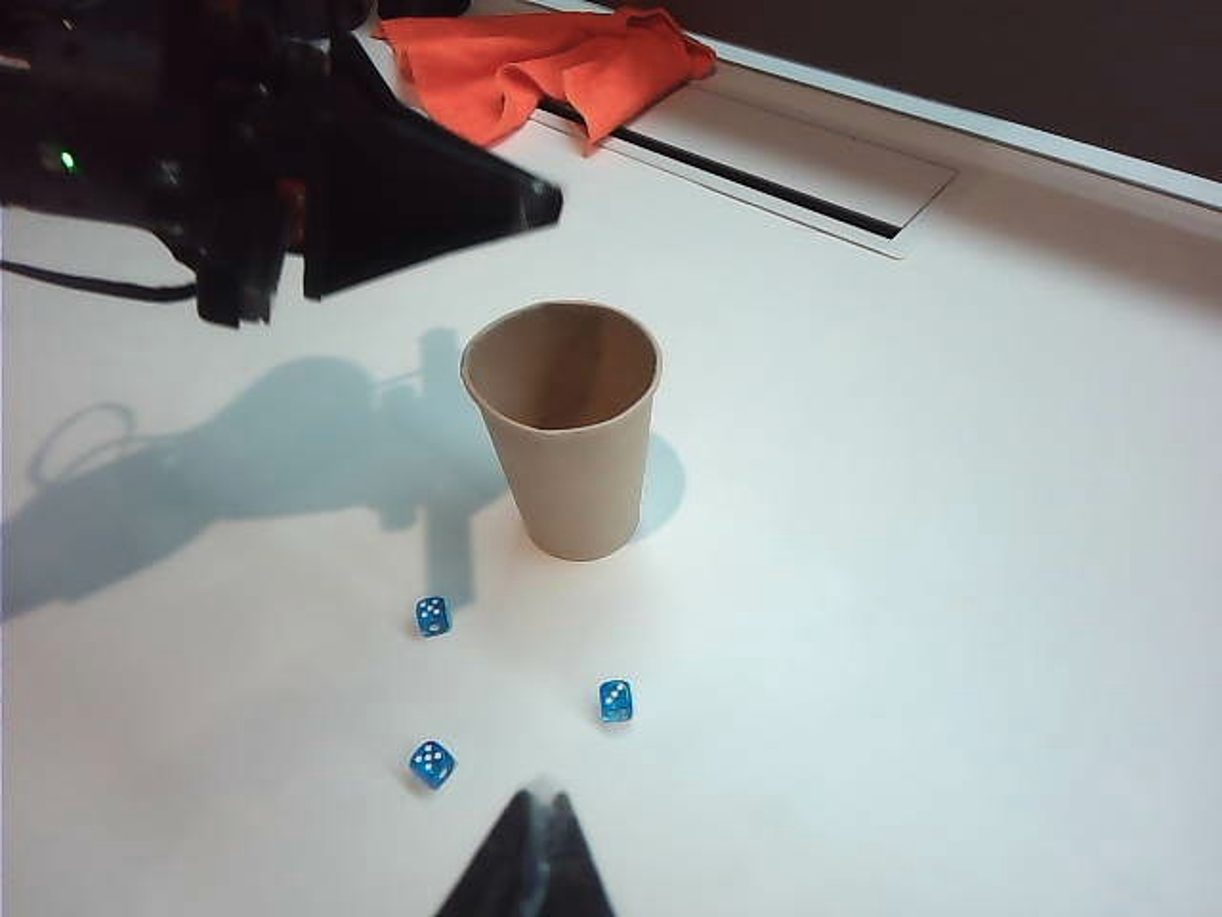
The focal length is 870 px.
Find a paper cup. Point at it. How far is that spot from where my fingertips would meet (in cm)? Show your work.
Where the fingertips would meet: pixel (540, 794), depth ≈ 9.6 cm
Paper cup: pixel (562, 373), depth ≈ 37.2 cm
Ahead = object depth - fingertip depth = 37.2 - 9.6 = 27.6 cm
Right of the fingertips ≈ -1.7 cm
Down from the fingertips ≈ -7.3 cm
Distance = sqrt(ahead^2 + right^2 + down^2) = sqrt(27.6^2 + (-1.7)^2 + (-7.3)^2) = 28.6 cm
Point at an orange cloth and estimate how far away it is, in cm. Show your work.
Location: (482, 71)
Opposite edges: (415, 83), (711, 70)
Span in the image = sqrt((711 - 415)^2 + (83 - 70)^2) = 296 px
Actual span ≈ 22.3 cm
Distance from the camera = focal length * actual span / span in the image = 870 * 22.3 / 296 = 65.5 cm
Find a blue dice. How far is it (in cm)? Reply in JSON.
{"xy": [430, 763], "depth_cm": 31.0}
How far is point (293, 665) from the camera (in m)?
0.35
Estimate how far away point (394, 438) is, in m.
0.43
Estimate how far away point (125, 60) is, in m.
0.23
